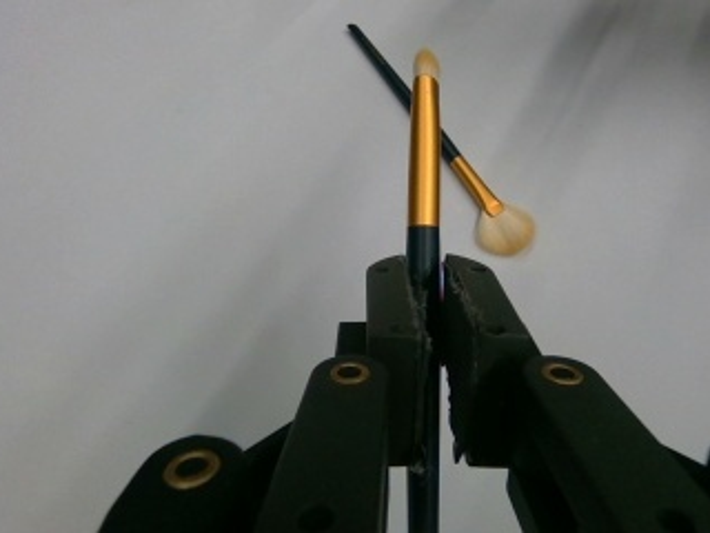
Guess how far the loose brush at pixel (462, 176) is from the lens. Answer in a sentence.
The loose brush at pixel (462, 176) is at a depth of 22.8 cm.
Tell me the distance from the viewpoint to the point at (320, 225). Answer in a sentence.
The point at (320, 225) appears at a camera distance of 22.1 cm.
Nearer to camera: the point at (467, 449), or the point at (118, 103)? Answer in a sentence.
Between the point at (467, 449) and the point at (118, 103), the one that comes first in depth is the point at (467, 449).
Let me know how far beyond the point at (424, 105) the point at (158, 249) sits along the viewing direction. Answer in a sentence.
The depth of the point at (158, 249) exceeds that of the point at (424, 105) by 12.0 cm.
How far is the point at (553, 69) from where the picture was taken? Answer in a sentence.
The distance between the lens and the point at (553, 69) is 26.9 cm.
